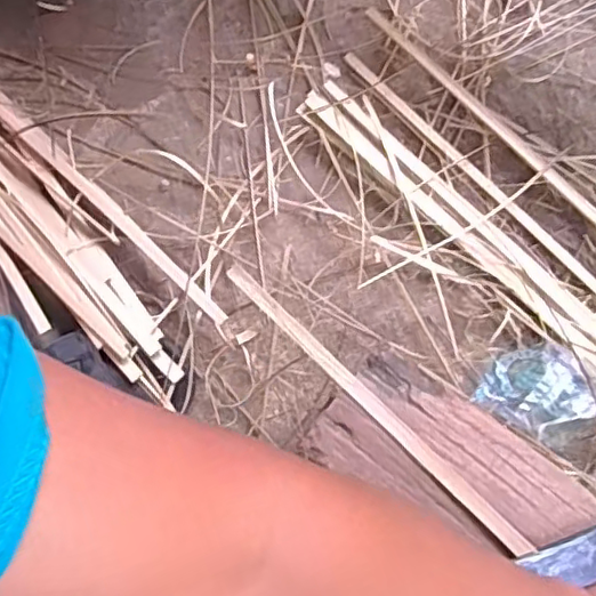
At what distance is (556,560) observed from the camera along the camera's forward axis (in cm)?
44.9

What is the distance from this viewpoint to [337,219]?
2.068 feet

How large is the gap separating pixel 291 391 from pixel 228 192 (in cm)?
19.5

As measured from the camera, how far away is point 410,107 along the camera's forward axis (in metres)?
0.639

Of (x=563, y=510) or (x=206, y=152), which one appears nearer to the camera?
(x=563, y=510)

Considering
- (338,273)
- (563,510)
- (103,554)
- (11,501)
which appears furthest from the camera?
(338,273)

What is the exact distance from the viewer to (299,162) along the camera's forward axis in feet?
2.111

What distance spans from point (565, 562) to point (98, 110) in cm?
55.5

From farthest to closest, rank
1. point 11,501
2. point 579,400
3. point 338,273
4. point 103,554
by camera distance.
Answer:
point 338,273 > point 579,400 > point 103,554 > point 11,501

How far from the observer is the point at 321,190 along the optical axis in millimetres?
638

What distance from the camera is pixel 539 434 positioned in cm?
56.5

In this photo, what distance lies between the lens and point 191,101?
66.0 centimetres

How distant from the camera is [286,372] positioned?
59.8 cm

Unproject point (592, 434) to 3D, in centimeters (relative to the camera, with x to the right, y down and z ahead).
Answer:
(25.2, 11.6, 57.7)

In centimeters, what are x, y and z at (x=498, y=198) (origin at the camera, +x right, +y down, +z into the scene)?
(18.5, -9.3, 61.6)

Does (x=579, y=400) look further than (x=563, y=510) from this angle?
Yes

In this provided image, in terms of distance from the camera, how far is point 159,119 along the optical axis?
25.84 inches

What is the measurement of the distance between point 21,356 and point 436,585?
0.211m

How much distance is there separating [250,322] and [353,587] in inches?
13.38

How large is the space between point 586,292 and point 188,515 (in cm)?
48.4

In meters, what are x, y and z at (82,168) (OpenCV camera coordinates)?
(-0.205, -0.125, 0.647)

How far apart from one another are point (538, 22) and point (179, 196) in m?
0.386

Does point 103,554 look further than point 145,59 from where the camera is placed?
No
